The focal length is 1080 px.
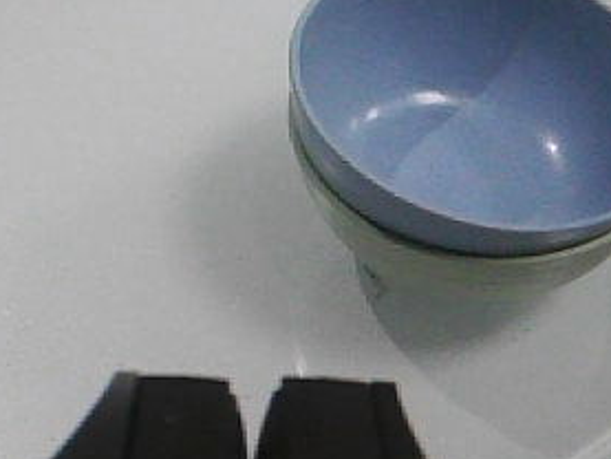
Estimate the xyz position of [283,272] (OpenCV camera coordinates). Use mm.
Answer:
(-8, 16, 407)

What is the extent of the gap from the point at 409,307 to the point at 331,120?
7.4cm

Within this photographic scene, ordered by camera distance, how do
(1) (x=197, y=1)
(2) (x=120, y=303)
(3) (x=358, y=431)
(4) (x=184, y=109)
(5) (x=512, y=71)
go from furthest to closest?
(1) (x=197, y=1)
(4) (x=184, y=109)
(5) (x=512, y=71)
(2) (x=120, y=303)
(3) (x=358, y=431)

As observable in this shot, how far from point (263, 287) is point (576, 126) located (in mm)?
133

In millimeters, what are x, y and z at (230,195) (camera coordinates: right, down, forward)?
(-30, -14, 431)

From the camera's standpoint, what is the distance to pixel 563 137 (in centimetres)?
42.0

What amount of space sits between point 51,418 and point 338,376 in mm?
100

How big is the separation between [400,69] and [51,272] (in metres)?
0.156

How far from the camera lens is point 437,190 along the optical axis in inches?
16.05

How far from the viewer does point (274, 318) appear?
1.290 feet

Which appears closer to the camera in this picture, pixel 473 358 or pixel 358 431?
pixel 358 431

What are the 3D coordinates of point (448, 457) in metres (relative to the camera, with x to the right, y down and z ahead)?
(0.047, 0.075, 0.361)

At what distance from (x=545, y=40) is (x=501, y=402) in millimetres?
142

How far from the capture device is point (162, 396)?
0.110 metres

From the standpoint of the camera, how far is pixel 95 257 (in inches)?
16.17

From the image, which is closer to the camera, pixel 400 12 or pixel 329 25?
pixel 329 25

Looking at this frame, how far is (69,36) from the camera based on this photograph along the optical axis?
0.489 m

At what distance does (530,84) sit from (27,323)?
0.213 metres

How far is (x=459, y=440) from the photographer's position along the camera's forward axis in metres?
0.365

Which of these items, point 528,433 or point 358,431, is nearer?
point 358,431

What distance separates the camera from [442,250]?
34.3 centimetres

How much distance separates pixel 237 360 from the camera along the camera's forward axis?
383 millimetres

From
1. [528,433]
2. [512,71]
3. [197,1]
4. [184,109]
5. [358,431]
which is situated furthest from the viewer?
[197,1]
